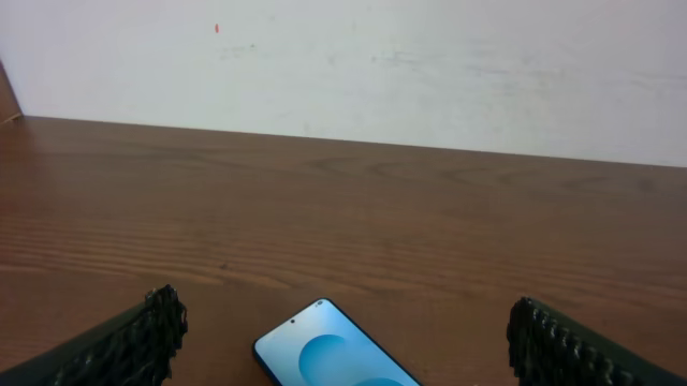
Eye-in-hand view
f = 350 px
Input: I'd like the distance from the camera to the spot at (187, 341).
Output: It's 10.4 inches away.
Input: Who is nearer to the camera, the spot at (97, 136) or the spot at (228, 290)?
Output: The spot at (228, 290) is the nearer one.
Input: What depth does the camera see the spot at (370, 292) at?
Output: Approximately 12.7 inches.
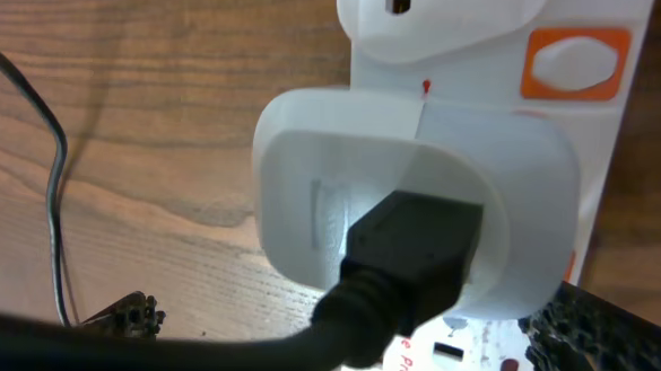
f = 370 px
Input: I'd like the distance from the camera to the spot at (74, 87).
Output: It's 7.2 inches away.
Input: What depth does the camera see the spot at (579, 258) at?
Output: Approximately 3.9 inches.
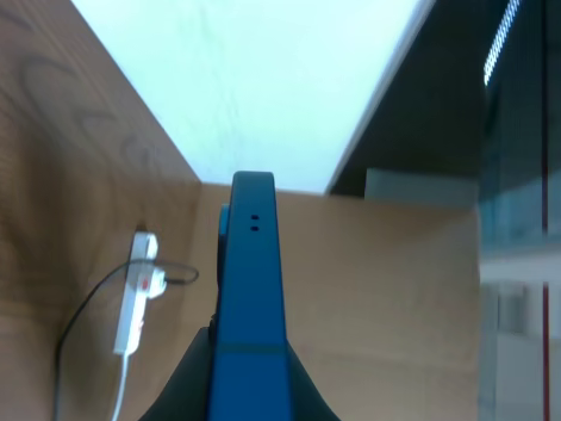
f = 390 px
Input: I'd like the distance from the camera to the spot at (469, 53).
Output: It's 27.9 inches away.
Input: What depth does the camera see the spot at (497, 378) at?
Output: Approximately 117.1 inches.
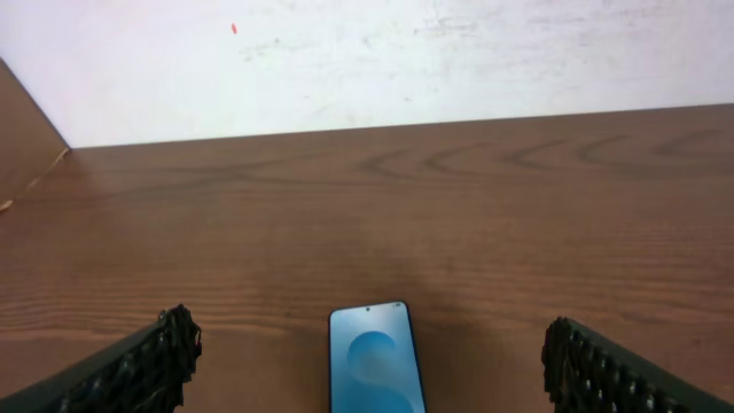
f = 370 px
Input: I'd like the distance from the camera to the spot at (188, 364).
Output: It's 3.9 inches away.
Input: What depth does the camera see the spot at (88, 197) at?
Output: Approximately 21.0 inches.
